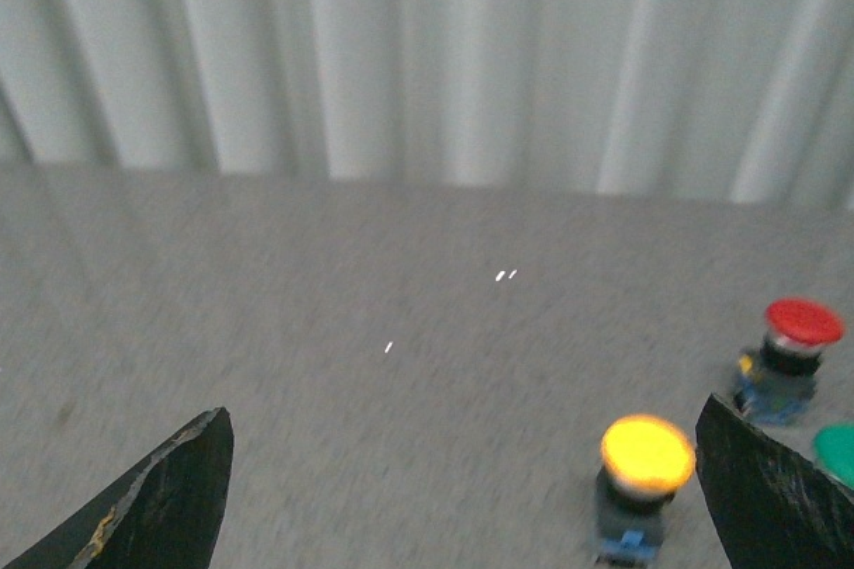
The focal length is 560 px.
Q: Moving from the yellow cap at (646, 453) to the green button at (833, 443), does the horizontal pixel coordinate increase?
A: yes
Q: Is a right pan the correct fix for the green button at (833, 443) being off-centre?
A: yes
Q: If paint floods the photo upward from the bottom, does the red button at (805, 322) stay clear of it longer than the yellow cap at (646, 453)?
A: yes
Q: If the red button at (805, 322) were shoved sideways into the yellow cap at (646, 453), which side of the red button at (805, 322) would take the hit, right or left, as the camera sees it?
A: left
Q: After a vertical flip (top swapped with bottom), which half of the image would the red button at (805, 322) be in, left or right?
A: right
